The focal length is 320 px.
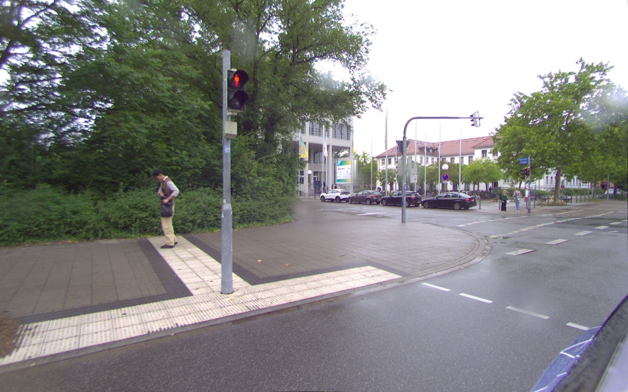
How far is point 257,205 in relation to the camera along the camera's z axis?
12038 millimetres

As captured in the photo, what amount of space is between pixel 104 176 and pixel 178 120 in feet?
9.73

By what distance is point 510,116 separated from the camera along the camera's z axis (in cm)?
3236

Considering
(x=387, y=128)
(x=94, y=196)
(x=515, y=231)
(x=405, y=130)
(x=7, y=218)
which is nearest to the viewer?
(x=7, y=218)

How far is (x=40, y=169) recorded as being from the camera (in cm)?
917

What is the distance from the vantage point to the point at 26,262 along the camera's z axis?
6137 millimetres

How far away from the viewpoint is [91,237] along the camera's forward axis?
845 cm

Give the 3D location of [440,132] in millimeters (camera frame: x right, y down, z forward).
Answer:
(16833, -7371, 41839)

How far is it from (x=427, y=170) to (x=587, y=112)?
27819 mm

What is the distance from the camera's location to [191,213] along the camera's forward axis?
1030cm

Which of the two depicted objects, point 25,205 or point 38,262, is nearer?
point 38,262

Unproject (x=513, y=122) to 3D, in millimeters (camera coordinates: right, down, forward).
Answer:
(19123, -6263, 30451)

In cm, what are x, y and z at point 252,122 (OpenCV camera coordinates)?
(-347, -406, 1974)

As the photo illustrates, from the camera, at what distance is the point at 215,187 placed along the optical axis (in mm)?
12685

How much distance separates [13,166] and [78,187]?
155 centimetres

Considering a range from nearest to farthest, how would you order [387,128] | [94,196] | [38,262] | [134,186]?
[38,262]
[94,196]
[134,186]
[387,128]

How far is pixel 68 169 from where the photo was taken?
9.15 meters

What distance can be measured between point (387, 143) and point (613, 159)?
68.6ft

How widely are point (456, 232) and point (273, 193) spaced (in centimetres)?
769

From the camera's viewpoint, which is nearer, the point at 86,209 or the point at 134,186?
the point at 86,209

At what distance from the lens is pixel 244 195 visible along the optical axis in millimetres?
12473

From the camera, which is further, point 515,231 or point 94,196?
point 515,231

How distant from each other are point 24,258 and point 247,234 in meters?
5.07
